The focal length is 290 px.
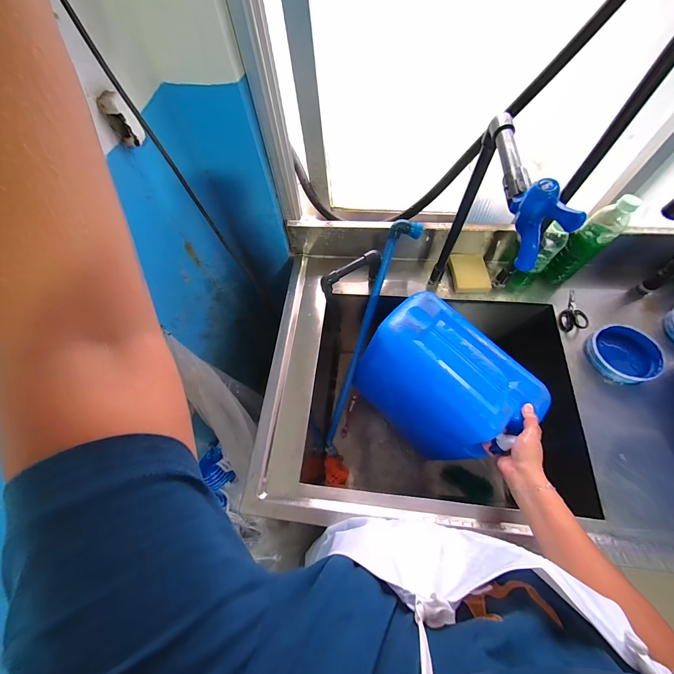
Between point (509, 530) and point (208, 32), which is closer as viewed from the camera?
point (208, 32)

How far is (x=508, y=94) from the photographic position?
0.538 meters

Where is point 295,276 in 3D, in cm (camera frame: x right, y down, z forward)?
(-10.6, -15.5, 75.0)

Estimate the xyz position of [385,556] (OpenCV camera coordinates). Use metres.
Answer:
(0.044, 0.199, 0.265)

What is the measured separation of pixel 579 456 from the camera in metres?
0.555

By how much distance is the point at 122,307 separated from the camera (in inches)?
6.67

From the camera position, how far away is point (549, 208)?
0.278m

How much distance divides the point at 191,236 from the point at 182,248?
0.126ft

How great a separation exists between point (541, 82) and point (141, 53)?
0.643m

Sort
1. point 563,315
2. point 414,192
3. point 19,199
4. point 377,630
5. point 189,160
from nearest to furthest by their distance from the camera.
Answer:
point 19,199
point 377,630
point 189,160
point 563,315
point 414,192

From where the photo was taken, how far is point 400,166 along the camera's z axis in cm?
73.8

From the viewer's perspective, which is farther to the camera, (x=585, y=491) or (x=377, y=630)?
(x=585, y=491)

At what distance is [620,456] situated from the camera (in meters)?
0.528

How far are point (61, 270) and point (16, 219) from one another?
0.028 metres

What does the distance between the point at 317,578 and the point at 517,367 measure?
501mm

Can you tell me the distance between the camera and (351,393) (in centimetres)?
95.8

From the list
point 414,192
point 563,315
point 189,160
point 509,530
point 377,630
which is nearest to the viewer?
point 377,630

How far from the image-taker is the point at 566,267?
0.658 metres

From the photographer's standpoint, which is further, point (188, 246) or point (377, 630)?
point (188, 246)

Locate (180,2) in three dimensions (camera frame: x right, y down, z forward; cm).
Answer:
(-21.5, -45.8, 39.9)

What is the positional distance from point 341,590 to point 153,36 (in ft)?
2.351

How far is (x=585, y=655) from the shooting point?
0.189 metres

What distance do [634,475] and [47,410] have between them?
0.788 metres
